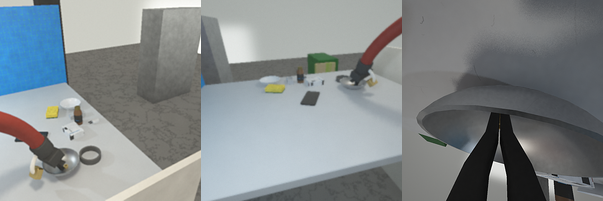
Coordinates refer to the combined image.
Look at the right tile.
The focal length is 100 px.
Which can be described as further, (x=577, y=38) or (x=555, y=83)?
(x=555, y=83)

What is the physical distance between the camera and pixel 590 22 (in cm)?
4.0

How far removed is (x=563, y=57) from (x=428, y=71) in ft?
0.326

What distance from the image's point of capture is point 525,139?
0.436 feet

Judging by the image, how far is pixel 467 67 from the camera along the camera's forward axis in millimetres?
71

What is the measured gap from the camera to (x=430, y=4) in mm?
46

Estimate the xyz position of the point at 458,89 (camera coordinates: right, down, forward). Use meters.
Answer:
(-0.042, -0.010, 0.094)

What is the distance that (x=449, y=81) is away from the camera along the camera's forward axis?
0.285ft

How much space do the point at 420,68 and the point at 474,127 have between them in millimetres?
81

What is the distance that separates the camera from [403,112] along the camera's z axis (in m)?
0.184

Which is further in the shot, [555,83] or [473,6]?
[555,83]

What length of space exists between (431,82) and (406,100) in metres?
0.081

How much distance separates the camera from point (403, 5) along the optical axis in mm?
49

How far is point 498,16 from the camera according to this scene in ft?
0.146

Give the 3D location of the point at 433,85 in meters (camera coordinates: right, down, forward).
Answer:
(-0.069, -0.015, 0.097)

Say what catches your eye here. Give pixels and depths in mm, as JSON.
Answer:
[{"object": "bowl", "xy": [531, 134], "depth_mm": 126}, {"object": "bottle", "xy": [563, 191], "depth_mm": 253}]

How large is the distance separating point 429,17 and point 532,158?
0.163 metres
